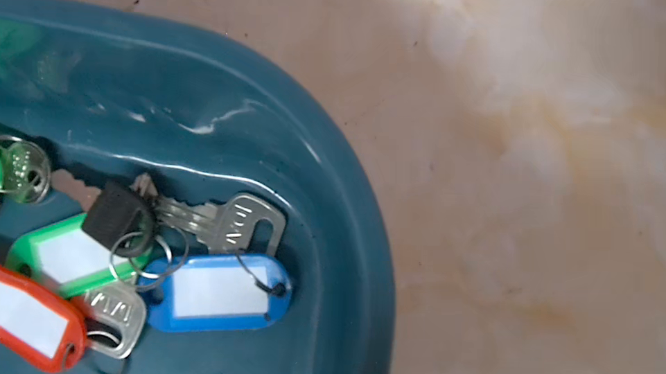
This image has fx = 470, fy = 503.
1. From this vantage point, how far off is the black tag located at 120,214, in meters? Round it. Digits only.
0.14
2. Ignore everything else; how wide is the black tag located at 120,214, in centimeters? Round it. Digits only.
2
